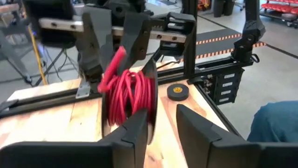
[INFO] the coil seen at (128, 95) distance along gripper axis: 6 mm
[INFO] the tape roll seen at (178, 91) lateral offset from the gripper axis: right: 88 mm
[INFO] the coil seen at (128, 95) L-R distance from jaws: left: 26 mm
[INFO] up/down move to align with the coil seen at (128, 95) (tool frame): up: 10 mm
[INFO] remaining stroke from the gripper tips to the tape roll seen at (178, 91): 397 mm
